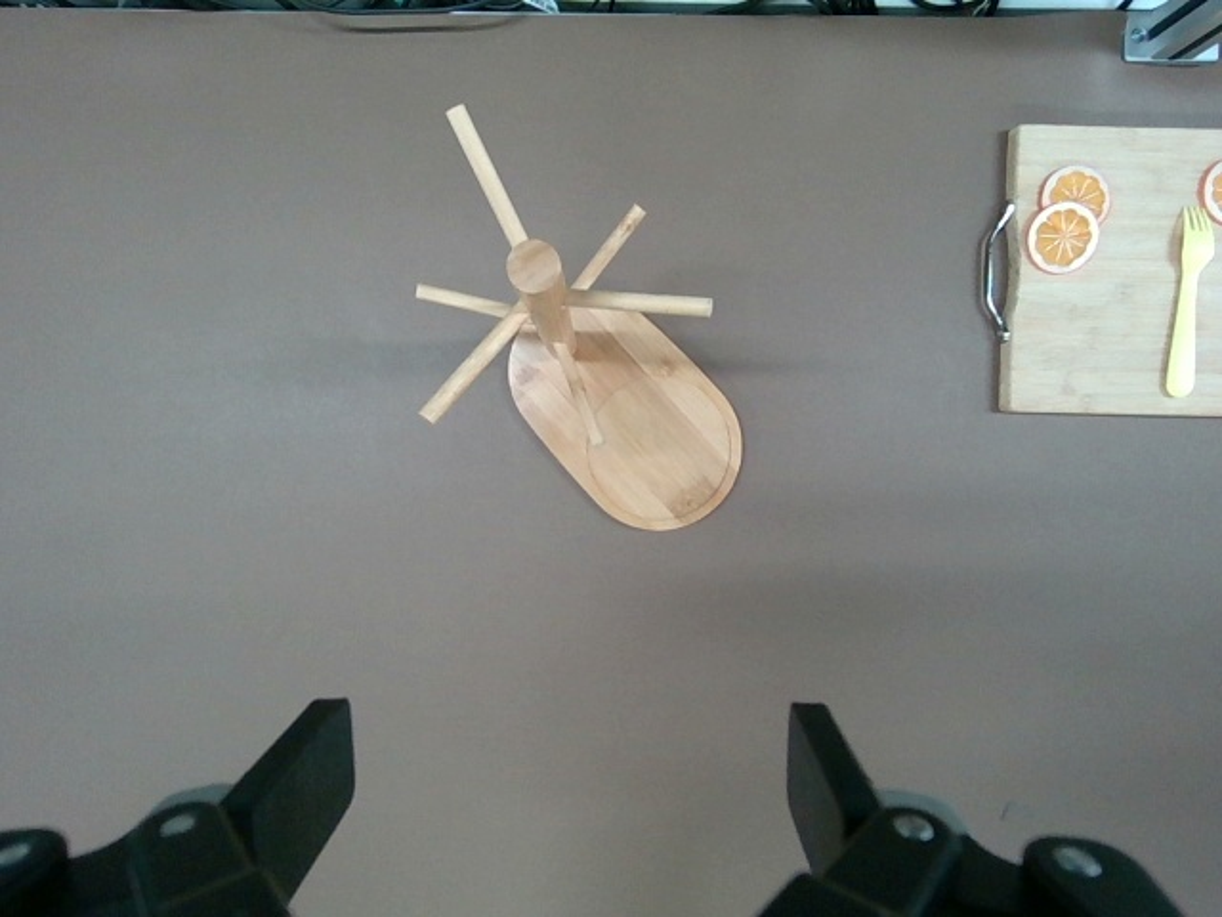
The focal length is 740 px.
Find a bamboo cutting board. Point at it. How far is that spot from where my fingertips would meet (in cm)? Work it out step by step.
Where the fingertips would meet: pixel (570, 746), depth ≈ 16.4 cm
Bamboo cutting board: pixel (1089, 344), depth ≈ 61.6 cm
Ahead = object depth - fingertip depth = 61.6 - 16.4 = 45.2 cm
Right of the fingertips ≈ 40.6 cm
Down from the fingertips ≈ -16.4 cm
Total distance = √(ahead² + right² + down²) = √(45.2² + 40.6² + (-16.4)²) = 62.9 cm
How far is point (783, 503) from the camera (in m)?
0.629
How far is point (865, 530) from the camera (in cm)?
63.2
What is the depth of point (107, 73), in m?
0.594
